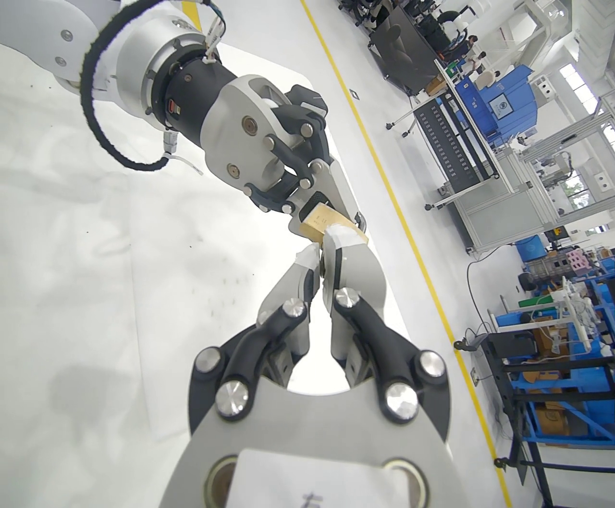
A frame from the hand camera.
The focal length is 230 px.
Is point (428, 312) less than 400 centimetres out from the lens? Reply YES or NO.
YES
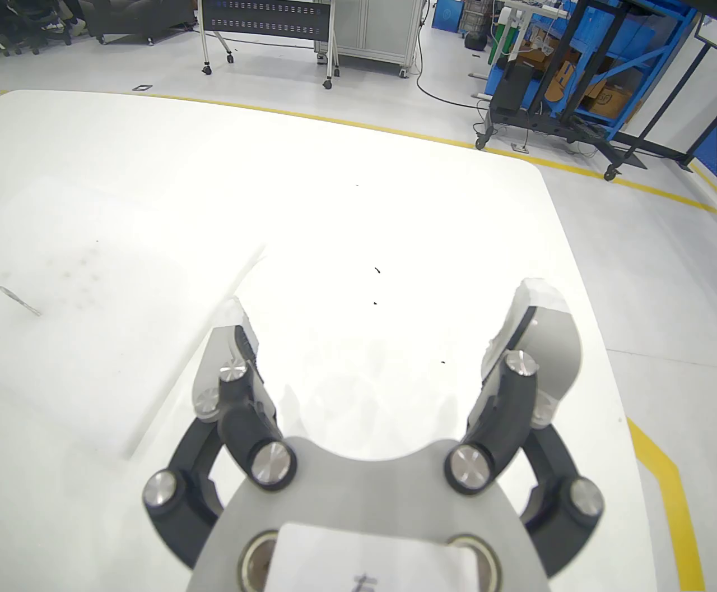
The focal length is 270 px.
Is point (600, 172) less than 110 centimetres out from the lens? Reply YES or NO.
NO
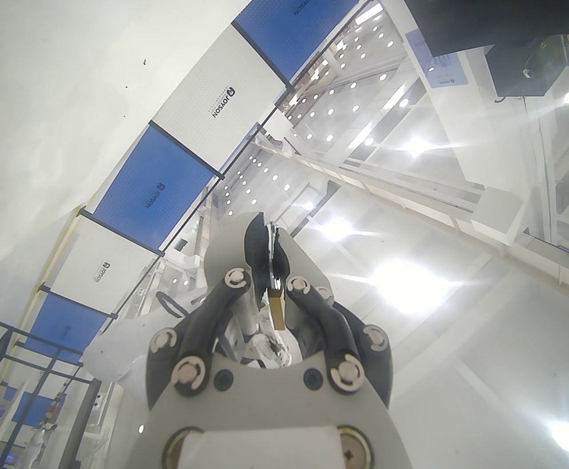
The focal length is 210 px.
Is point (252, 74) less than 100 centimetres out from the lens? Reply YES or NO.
NO
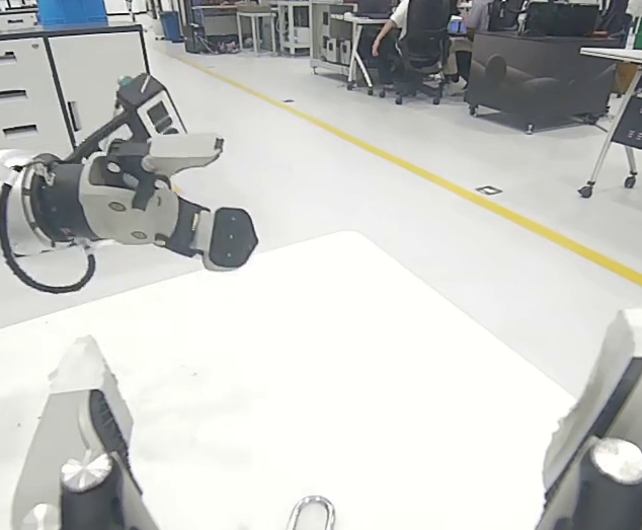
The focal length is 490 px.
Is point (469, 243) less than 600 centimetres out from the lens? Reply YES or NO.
YES
